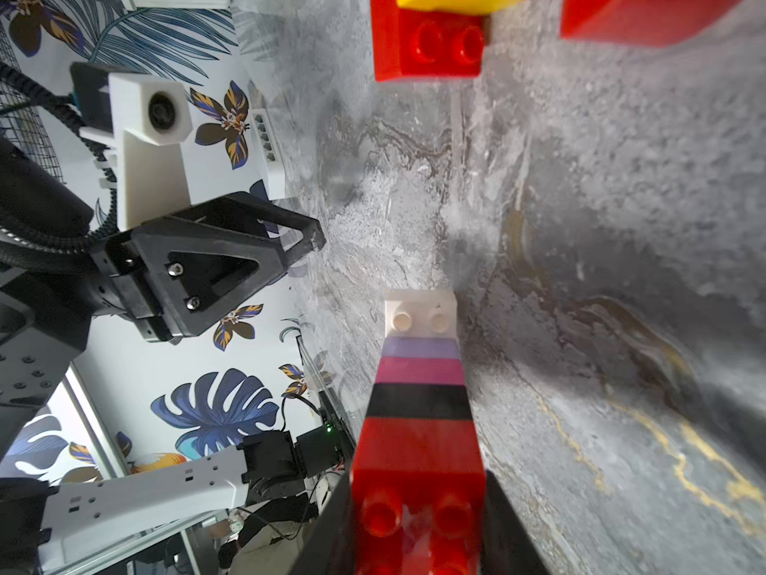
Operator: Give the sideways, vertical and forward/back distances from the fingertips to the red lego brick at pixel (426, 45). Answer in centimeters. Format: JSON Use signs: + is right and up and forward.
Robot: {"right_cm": 0.1, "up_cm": 10.5, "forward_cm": 6.0}
